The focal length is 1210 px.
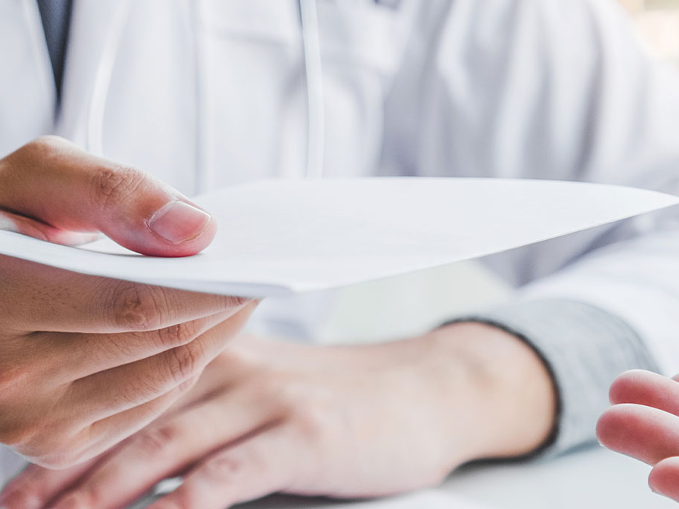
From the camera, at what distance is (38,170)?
50 cm

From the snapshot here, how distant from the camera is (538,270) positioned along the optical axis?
45.1 inches

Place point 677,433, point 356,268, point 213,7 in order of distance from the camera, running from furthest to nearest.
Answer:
1. point 213,7
2. point 677,433
3. point 356,268

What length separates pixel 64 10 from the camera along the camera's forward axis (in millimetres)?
911

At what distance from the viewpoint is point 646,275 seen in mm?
932

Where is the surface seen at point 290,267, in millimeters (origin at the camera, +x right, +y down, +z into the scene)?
(-16, 4, 398)

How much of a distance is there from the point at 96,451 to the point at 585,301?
43 cm

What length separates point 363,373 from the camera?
79cm

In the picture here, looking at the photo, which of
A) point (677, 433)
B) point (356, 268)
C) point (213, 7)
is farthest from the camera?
point (213, 7)

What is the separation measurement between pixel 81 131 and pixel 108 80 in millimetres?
52

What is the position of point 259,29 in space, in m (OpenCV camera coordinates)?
(-0.06, -0.18, 0.99)

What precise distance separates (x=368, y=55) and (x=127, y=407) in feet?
1.89

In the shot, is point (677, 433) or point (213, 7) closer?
point (677, 433)

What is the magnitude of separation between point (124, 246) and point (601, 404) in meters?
0.46

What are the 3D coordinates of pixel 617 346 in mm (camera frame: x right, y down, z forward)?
(195, 65, 848)

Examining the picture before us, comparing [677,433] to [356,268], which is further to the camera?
[677,433]

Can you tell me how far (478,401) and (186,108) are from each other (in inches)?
13.5

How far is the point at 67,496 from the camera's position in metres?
0.68

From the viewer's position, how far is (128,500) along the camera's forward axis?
695 millimetres

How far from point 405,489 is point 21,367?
0.32m

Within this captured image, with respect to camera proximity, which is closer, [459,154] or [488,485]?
[488,485]

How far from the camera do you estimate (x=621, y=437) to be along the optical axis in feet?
1.66

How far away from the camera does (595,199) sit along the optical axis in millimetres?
471
